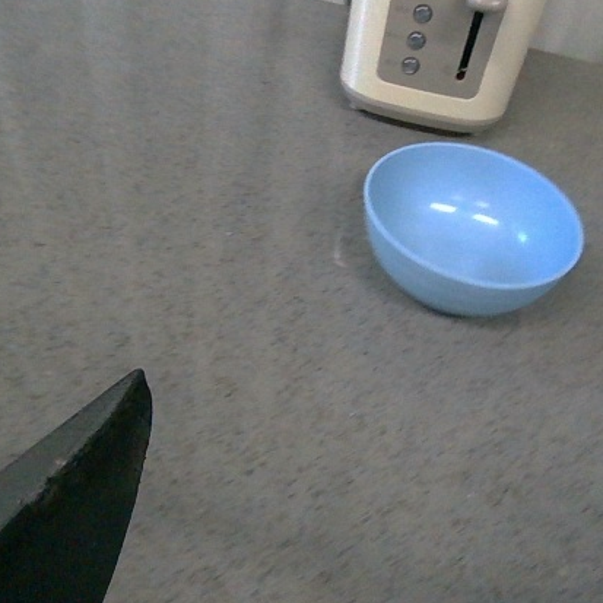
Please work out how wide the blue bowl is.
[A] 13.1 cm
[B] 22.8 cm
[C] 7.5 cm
A
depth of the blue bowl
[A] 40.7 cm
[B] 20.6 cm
A
